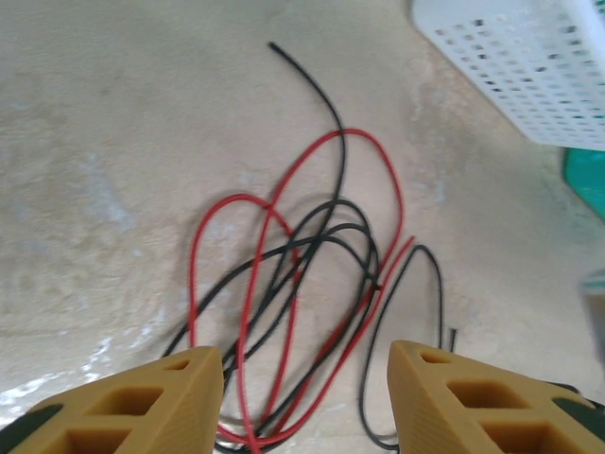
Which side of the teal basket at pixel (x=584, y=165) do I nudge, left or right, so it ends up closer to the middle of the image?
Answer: right
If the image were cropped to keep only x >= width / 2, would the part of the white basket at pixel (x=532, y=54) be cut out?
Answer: no
